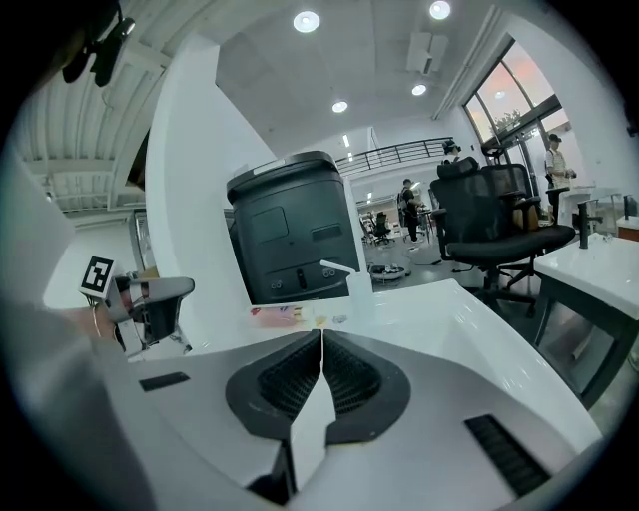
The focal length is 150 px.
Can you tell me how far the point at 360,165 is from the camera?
5.00 meters

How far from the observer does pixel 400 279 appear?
169.3 centimetres

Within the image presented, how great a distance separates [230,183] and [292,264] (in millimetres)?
428

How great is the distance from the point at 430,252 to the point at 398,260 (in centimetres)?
70.3

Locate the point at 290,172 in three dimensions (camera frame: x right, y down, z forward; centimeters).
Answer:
(-12.9, -33.1, 55.0)

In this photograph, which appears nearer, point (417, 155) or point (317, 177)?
point (317, 177)

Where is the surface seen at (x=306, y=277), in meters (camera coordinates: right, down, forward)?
(-0.067, 0.095, 0.616)

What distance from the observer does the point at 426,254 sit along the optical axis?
233.8cm

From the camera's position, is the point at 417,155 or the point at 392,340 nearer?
the point at 392,340

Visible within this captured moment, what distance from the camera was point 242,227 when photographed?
62.3cm

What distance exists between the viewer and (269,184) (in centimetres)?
57.2

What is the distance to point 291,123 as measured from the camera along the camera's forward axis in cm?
404.1

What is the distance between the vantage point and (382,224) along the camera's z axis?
4.14 metres

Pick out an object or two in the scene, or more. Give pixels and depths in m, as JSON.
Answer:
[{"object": "pink bottle", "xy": [275, 314], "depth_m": 0.412}]

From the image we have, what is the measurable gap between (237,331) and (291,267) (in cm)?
31.2

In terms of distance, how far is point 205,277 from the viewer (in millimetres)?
433

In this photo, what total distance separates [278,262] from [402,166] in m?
5.67

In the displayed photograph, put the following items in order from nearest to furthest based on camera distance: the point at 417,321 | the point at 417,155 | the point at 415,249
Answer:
the point at 417,321
the point at 415,249
the point at 417,155
